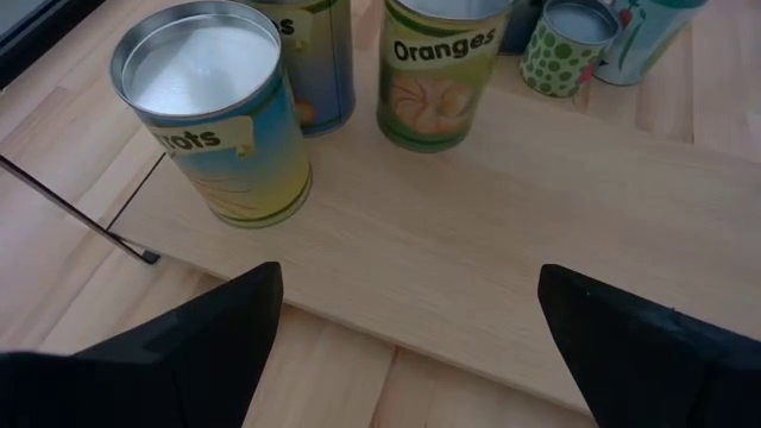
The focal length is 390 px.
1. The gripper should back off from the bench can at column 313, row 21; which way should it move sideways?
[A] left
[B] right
[B]
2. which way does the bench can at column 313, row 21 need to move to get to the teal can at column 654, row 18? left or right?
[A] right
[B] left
[A]
